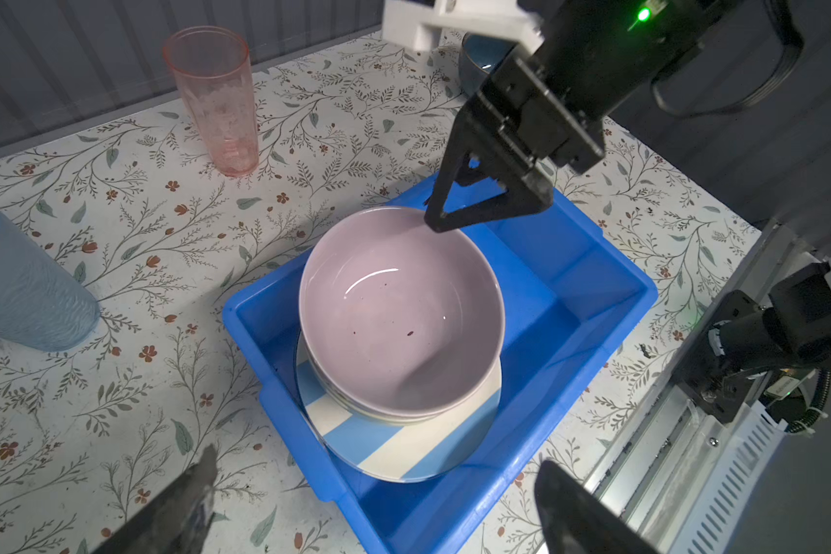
Is the lilac bowl near (400, 299) past the 20 inches mark from the gripper's fingertips when measured in a straight line? (yes/no)
no
On screen, is the lilac bowl near (400, 299) positioned down or up compared with the blue-white striped plate near (414, 452)?
up
Which sideways move, left or right, gets the gripper away from the blue-white striped plate near (414, 452)?
left
Assess: does a 10 inches forward motion of the gripper leave the fingertips short of the blue-white striped plate near (414, 452)? (yes/no)
no
